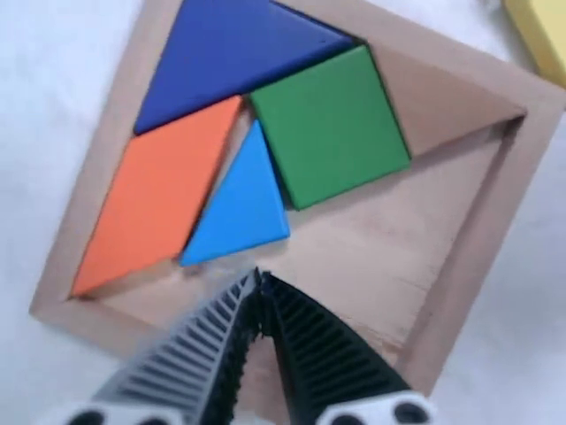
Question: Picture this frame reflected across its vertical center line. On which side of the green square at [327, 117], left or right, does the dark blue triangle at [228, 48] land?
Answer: right

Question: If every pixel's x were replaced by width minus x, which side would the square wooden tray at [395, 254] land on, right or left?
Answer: left

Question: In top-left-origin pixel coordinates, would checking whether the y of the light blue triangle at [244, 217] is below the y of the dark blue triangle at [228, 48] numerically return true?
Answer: no

